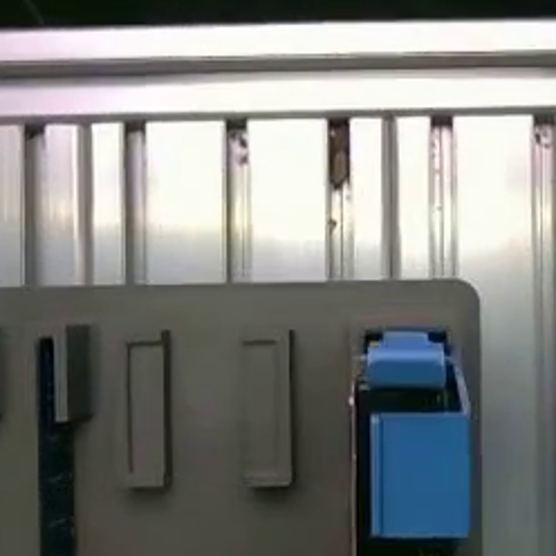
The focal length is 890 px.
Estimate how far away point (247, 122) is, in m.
0.352
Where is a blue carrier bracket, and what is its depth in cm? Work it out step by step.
Pixel: (420, 406)
Opposite edges: (369, 438), (470, 432)
Size in the image = sqrt((470 - 369)^2 + (438 - 432)^2) = 101 px
Real size ≈ 2.1 cm
Distance from the camera = focal length * real size / size in the image = 890 * 2.1 / 101 = 18.5 cm
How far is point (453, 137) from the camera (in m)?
0.348
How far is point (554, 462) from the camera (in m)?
0.350
